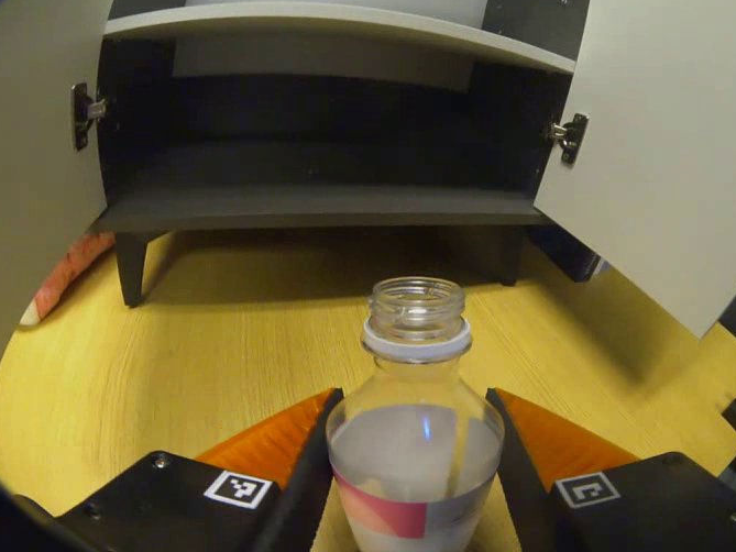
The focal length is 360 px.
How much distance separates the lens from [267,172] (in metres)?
0.399

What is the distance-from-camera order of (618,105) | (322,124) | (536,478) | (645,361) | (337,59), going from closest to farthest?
(536,478)
(618,105)
(645,361)
(337,59)
(322,124)

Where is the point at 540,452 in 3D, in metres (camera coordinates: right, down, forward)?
(0.053, 0.067, 0.091)

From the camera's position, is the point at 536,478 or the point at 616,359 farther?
the point at 616,359

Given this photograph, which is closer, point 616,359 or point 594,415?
point 594,415

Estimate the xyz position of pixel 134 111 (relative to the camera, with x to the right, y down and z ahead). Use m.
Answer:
(-0.319, -0.230, 0.340)

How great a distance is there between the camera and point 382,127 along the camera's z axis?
0.538 meters

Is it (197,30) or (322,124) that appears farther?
(322,124)

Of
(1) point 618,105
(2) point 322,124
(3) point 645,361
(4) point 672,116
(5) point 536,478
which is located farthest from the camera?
(2) point 322,124

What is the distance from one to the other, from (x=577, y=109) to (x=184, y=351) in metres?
0.487

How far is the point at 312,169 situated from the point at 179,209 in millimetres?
176

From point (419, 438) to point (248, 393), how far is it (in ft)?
0.778

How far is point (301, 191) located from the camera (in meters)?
0.359

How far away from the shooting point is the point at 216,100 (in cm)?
45.2

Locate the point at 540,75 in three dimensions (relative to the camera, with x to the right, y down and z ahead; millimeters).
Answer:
(200, -272, 319)

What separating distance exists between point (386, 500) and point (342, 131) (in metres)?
0.563

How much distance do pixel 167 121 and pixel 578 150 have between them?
1.915 feet

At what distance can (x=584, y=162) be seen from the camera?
0.909 ft

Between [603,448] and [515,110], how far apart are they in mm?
446

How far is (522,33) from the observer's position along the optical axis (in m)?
0.332

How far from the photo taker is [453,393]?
0.361 feet

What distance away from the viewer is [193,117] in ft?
1.515

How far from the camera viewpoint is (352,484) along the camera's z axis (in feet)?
0.331
